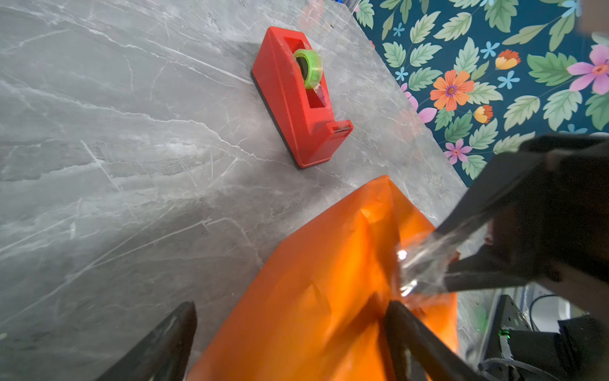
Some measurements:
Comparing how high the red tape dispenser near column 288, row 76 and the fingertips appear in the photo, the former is higher.
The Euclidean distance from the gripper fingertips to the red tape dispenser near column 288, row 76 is 0.229 m.
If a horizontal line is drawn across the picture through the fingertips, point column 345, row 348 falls below it.
